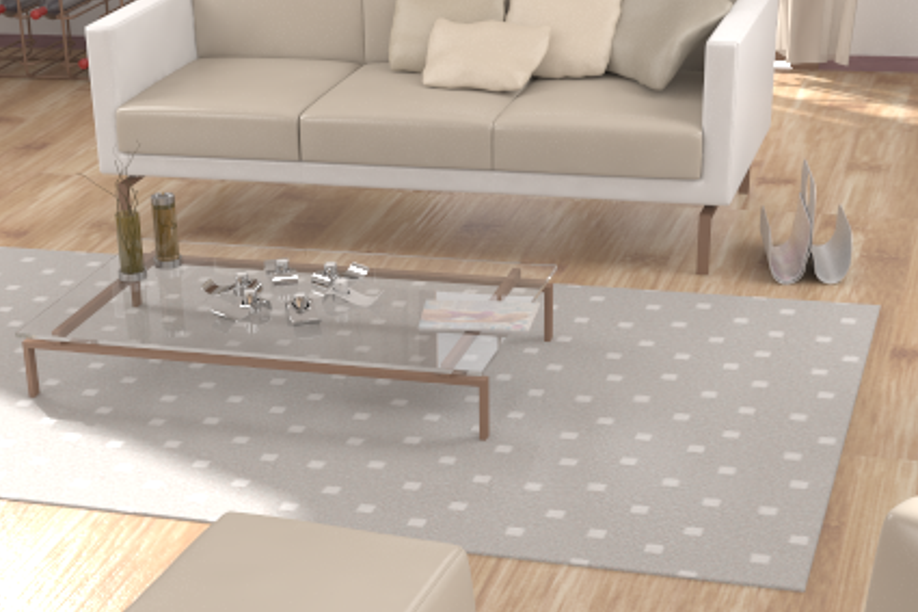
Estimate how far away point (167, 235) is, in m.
4.950
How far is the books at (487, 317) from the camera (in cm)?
457.0
